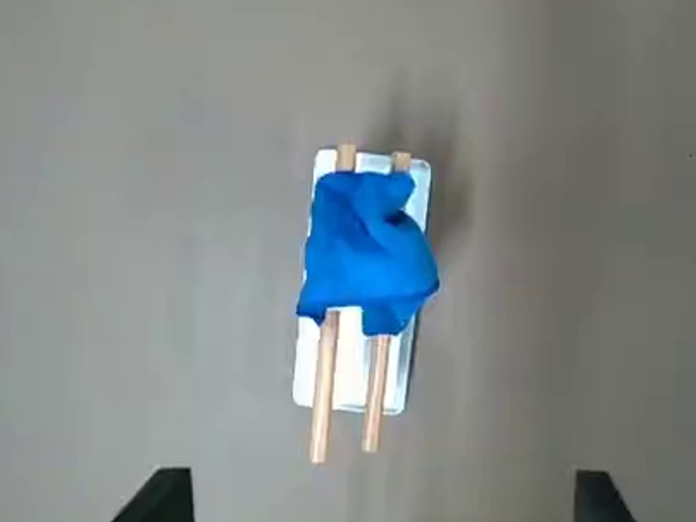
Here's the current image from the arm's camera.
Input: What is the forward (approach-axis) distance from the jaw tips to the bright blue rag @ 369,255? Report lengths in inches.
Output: 11.0 inches along the approach axis.
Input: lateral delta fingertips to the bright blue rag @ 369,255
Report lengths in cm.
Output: Maybe 3.1 centimetres left.
